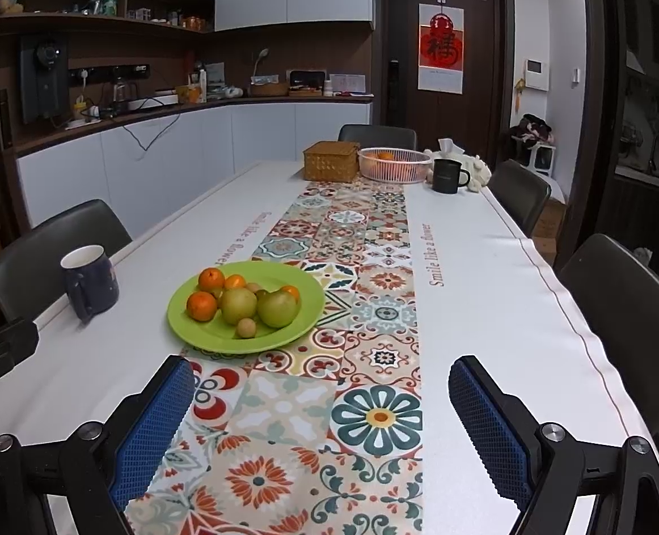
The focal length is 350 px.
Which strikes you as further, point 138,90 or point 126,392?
point 138,90

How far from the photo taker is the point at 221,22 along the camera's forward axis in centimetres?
177.9

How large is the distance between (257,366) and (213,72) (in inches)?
99.19

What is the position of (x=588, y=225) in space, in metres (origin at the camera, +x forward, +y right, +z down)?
(1.673, 1.563, -0.239)

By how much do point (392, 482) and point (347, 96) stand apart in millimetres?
2214

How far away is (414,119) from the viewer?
2.361 meters

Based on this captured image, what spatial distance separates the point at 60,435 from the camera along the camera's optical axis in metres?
0.262

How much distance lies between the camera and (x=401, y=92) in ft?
7.481

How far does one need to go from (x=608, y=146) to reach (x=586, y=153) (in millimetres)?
161

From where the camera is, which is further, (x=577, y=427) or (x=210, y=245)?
(x=210, y=245)

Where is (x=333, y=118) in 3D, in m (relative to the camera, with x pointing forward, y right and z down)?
(2.016, 0.029, -0.917)

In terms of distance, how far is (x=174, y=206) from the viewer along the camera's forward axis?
5.275ft

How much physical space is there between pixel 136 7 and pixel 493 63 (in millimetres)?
2412

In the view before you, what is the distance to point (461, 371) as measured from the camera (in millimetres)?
105

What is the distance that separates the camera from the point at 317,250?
660mm

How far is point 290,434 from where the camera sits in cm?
31.0

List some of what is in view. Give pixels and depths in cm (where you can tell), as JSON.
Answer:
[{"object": "dark blue mug", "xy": [90, 283], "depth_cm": 43.1}, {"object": "white wire basket", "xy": [395, 164]}, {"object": "green plate", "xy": [186, 328], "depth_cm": 42.3}]

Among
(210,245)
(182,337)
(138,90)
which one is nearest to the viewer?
(182,337)
